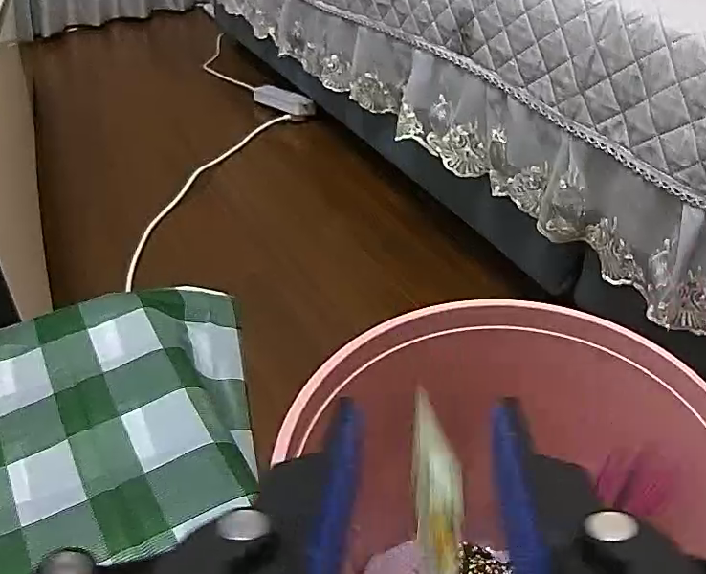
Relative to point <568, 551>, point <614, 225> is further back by 47.7 centimetres.
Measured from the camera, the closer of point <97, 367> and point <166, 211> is point <97, 367>.
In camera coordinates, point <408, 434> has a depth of 36.5 centimetres.
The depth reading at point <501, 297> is 77.3 centimetres.
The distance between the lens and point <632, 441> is 33.4 centimetres.
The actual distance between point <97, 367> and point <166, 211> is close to 69.7 centimetres.
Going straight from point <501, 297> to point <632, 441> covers 44.8 centimetres.
